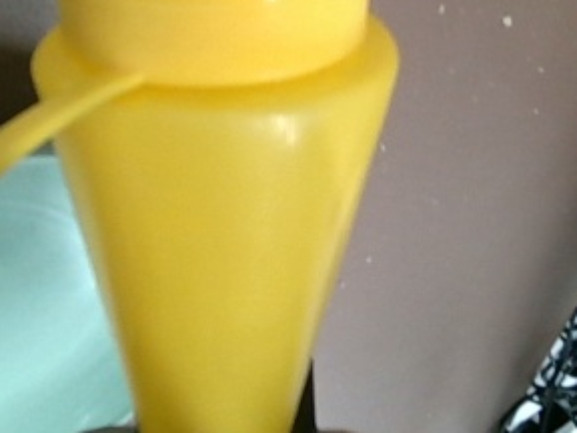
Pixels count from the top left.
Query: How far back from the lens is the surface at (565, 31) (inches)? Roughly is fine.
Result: It's about 14 inches away.
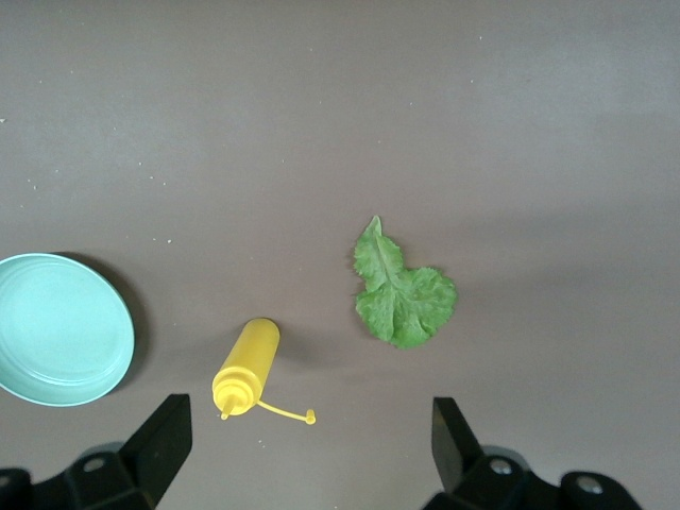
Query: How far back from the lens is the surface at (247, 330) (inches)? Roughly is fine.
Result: It's about 19 inches away.
